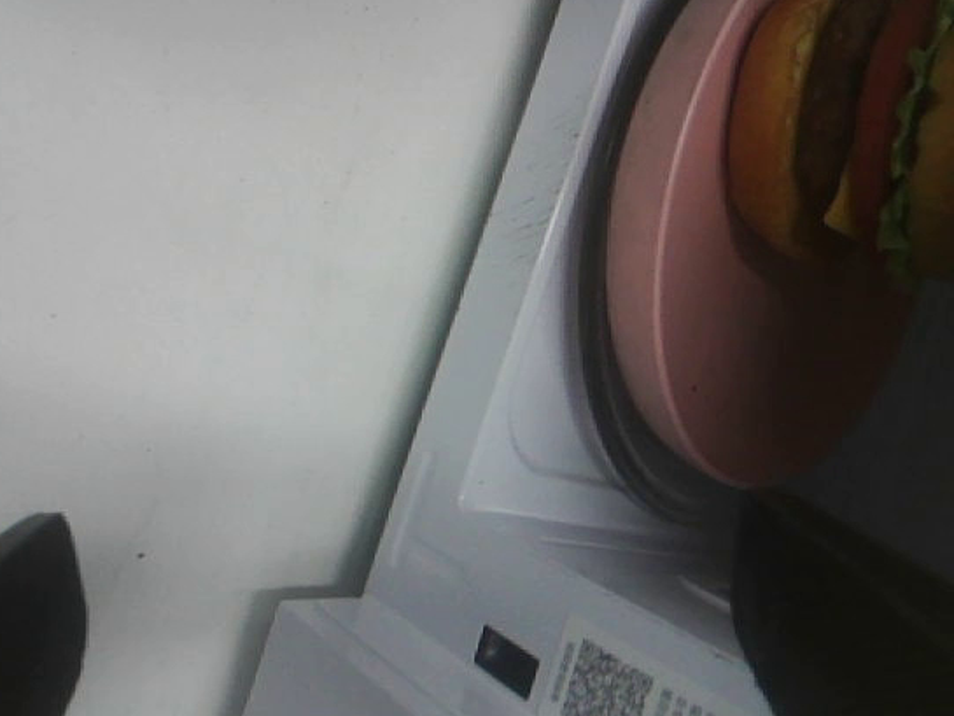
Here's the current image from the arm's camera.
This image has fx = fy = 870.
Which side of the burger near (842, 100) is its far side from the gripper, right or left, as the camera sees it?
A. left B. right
B.
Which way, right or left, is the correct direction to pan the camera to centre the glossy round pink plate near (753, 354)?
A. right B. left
A.
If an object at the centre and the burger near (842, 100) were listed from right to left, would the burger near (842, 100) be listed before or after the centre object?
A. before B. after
A.
